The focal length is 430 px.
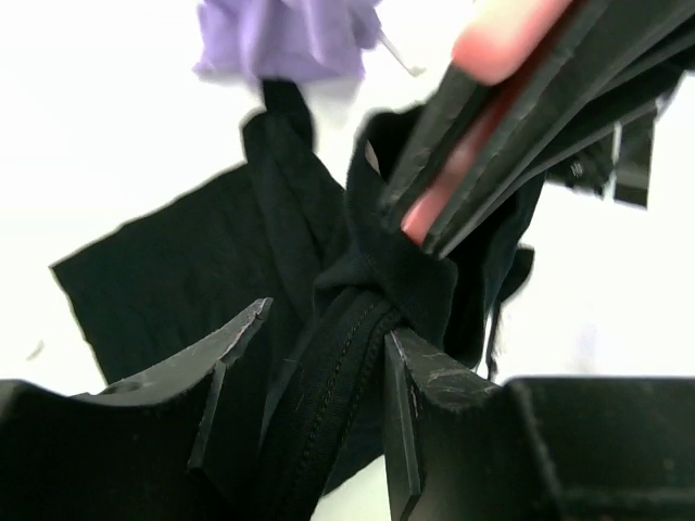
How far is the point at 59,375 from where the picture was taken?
441 millimetres

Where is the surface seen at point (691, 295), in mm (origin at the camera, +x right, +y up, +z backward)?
(348, -31, -417)

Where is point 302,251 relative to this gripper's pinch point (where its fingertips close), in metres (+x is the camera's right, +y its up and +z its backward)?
(-0.034, 0.031, -0.304)

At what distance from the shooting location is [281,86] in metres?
0.531

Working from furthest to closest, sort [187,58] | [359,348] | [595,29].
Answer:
1. [187,58]
2. [359,348]
3. [595,29]

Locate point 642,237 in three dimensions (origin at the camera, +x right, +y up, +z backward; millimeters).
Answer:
(317, 29, -440)

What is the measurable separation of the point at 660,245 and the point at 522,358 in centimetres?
19.3

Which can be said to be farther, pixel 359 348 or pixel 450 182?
pixel 359 348

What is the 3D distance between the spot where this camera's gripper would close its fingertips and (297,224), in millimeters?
322

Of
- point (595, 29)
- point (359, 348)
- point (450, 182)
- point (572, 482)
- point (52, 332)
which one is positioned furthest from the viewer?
point (52, 332)

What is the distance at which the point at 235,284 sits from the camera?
45.4 centimetres

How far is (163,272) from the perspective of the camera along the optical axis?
1.531ft

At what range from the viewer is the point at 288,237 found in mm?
462

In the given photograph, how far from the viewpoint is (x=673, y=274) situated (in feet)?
1.394

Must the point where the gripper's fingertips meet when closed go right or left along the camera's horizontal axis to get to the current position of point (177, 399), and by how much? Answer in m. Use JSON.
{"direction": "left", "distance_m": 0.021}

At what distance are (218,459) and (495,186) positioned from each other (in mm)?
79

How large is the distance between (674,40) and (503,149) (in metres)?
0.047

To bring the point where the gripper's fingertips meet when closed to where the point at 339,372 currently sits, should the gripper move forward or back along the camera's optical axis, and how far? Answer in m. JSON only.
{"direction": "back", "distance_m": 0.025}

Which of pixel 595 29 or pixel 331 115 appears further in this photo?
pixel 331 115

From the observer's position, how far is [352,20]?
1.107 ft

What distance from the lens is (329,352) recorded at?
129 mm

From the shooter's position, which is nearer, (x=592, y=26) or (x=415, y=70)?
(x=592, y=26)

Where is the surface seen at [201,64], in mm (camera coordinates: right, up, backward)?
(-177, 258, -545)

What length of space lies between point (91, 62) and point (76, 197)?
0.217 m

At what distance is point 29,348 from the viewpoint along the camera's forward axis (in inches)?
17.34

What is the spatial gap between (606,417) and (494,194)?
0.185ft

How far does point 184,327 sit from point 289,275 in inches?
4.82
